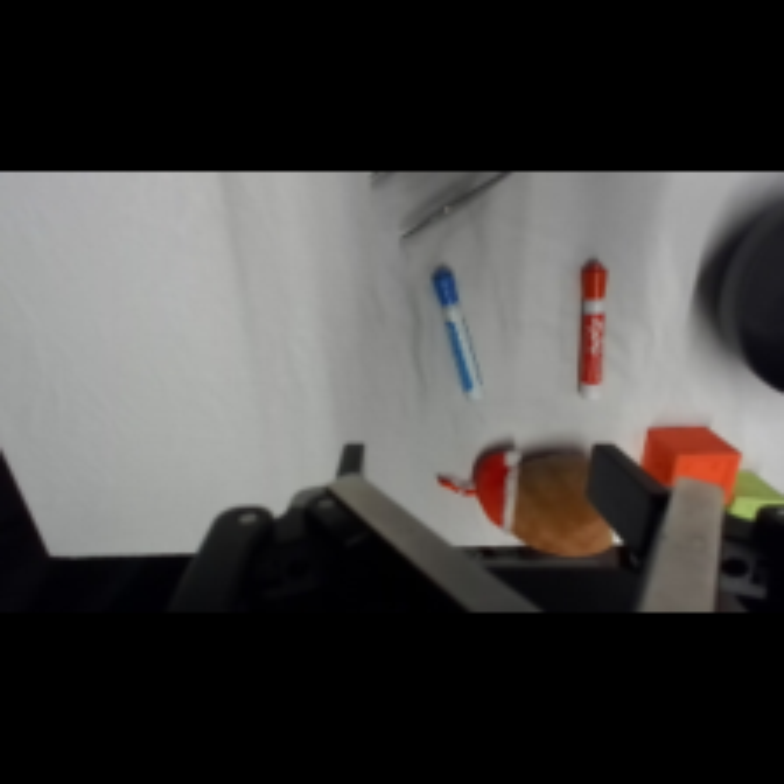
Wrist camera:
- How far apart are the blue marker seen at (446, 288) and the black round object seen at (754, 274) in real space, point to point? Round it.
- Around 26 centimeters.
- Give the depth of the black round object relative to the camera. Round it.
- Around 36 centimeters.
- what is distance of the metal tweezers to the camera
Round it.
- Around 35 centimeters.
